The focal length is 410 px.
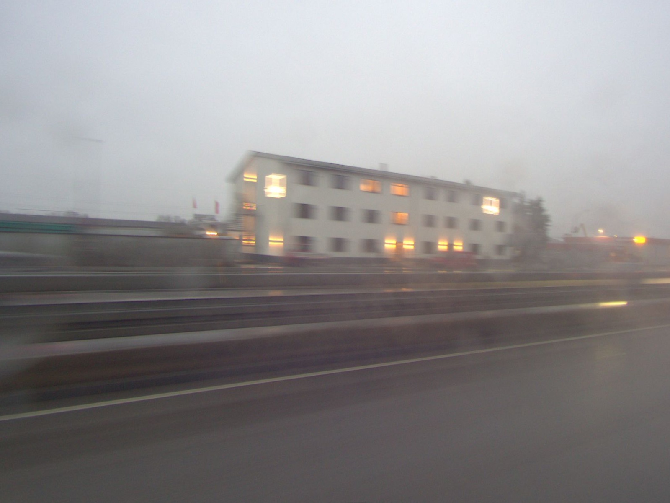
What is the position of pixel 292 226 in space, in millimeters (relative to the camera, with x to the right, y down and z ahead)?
(-3797, -2137, 37488)

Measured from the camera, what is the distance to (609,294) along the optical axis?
1011cm

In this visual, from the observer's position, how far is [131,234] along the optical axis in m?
27.9

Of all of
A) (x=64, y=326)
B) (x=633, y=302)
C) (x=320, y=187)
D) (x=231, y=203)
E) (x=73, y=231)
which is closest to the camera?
(x=64, y=326)

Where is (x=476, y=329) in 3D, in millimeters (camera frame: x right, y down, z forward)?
(2678, 1410, 7622)

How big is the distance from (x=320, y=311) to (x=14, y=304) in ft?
12.6

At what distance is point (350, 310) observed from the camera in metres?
6.59

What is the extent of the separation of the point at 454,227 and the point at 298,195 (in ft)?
66.1

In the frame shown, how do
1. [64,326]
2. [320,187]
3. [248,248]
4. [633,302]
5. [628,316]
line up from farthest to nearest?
[248,248] > [320,187] > [633,302] > [628,316] > [64,326]

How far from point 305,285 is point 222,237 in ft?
82.1

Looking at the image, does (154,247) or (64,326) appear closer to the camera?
(64,326)

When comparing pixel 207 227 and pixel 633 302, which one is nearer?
pixel 633 302

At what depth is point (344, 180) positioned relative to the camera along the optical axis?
3993cm

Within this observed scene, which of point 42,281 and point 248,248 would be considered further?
point 248,248

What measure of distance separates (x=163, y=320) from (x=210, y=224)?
82.8ft

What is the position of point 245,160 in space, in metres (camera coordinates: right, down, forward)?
(-9.56, -9.42, 45.12)

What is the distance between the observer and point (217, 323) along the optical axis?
566cm

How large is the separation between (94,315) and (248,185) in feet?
135

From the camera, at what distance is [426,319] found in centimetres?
849

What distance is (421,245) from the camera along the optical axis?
45234 mm

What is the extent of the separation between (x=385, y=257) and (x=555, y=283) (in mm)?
32802

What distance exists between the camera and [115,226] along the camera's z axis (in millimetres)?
32517

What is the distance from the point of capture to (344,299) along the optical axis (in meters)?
6.57
